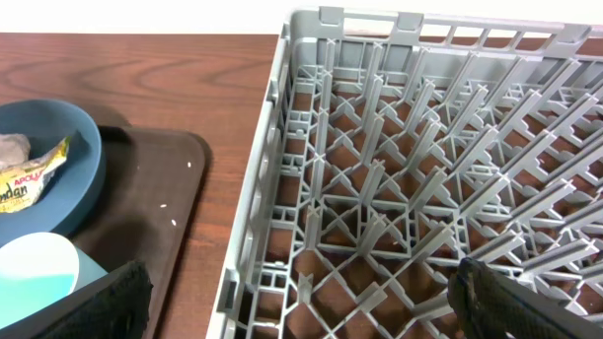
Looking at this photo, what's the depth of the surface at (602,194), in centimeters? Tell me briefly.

The camera sees the surface at (602,194) at a depth of 35.3 cm.

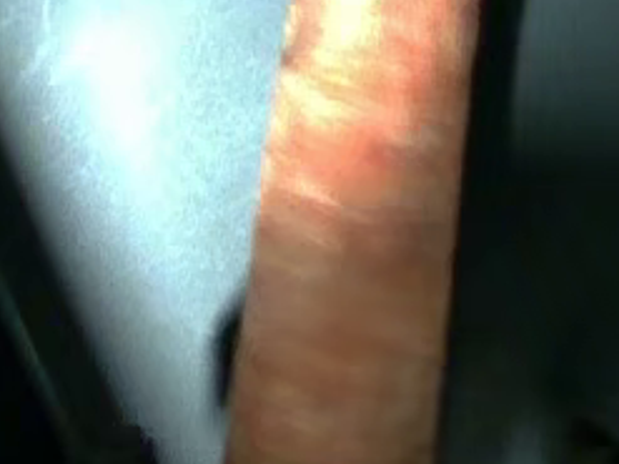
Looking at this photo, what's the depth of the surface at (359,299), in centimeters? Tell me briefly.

The camera sees the surface at (359,299) at a depth of 7.5 cm.

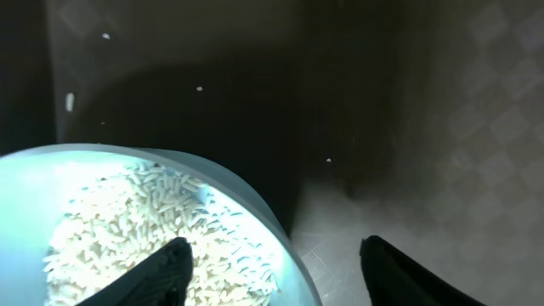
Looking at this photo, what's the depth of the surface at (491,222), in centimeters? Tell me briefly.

The camera sees the surface at (491,222) at a depth of 11.8 cm.

